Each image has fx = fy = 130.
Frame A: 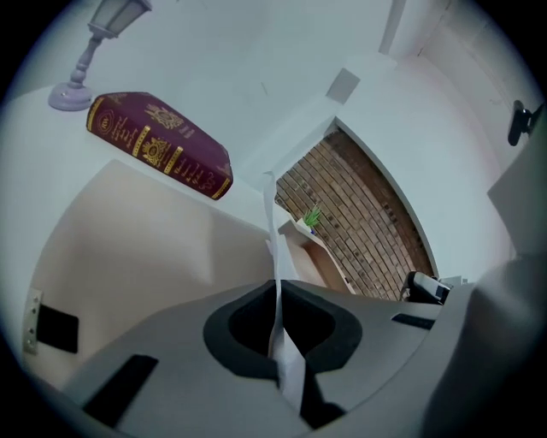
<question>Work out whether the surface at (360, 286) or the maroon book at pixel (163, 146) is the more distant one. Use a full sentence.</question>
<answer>Between the maroon book at pixel (163, 146) and the surface at (360, 286), the one that lies farther from the camera is the surface at (360, 286).</answer>
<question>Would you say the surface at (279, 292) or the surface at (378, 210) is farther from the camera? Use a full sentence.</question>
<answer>Between the surface at (279, 292) and the surface at (378, 210), the one lying at greater depth is the surface at (378, 210).</answer>
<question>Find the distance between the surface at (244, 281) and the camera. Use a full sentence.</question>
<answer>The distance between the lens and the surface at (244, 281) is 13.7 cm.</answer>
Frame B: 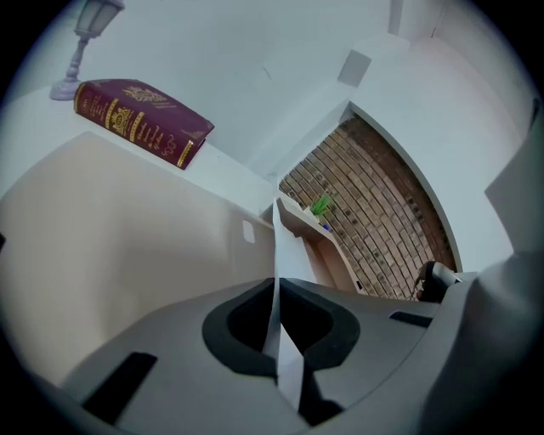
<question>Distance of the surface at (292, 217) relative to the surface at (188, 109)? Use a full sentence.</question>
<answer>The direct distance between the surface at (188, 109) and the surface at (292, 217) works out to 30.0 cm.</answer>
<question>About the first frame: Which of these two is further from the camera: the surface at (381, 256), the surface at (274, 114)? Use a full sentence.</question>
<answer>Comparing the surface at (381, 256) with the surface at (274, 114), the object at greater depth is the surface at (381, 256).</answer>
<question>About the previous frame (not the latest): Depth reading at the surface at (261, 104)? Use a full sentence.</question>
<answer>Relative to the camera, the surface at (261, 104) sits at a depth of 48.0 cm.</answer>
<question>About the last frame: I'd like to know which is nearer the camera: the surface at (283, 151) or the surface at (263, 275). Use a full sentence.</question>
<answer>Of the surface at (283, 151) and the surface at (263, 275), the shallower in depth is the surface at (263, 275).</answer>
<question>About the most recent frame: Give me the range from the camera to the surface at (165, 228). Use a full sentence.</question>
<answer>From the lens, the surface at (165, 228) is about 9.5 cm away.</answer>
